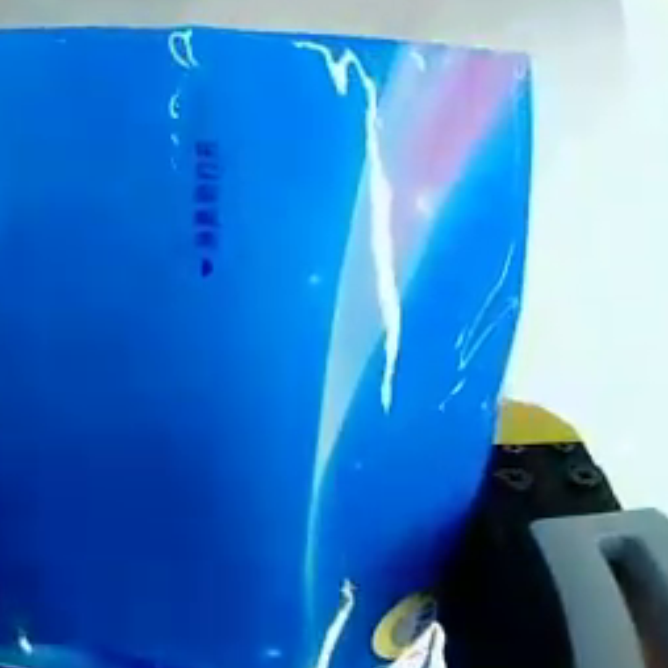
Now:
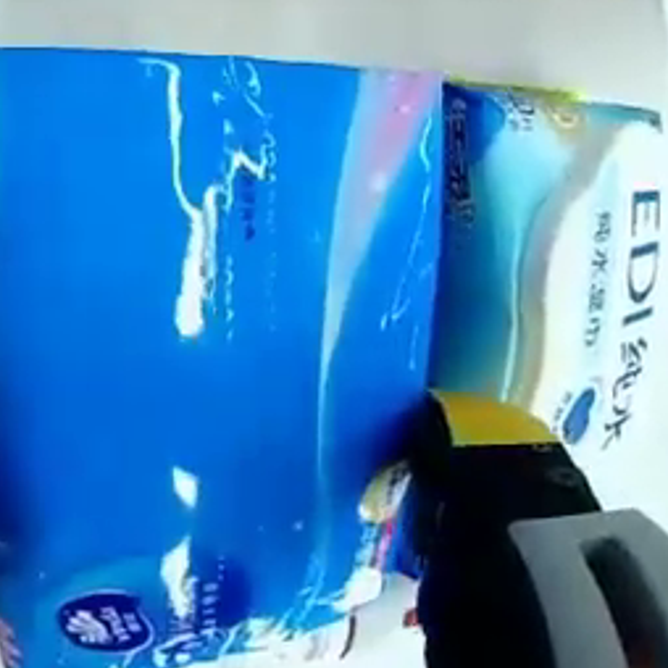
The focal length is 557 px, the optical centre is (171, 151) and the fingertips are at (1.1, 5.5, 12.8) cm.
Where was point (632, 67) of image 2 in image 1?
[564, 44]
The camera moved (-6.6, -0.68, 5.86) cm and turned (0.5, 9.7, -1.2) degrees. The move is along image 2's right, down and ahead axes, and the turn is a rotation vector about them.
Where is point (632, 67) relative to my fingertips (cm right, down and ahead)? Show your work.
Same point in image 1: (564, 44)
Lens distortion: too large to triangulate
Depth ≈ 20.0 cm
Right of the camera ≈ 22.5 cm
Down from the camera ≈ -4.1 cm
From the fingertips = (right, down, depth) − fingertips = (22.5, -4.1, 20.0) − (1.1, 5.5, 12.8) = (21.4, -9.6, 7.2) cm
Would closing now pinch that exact spot? no
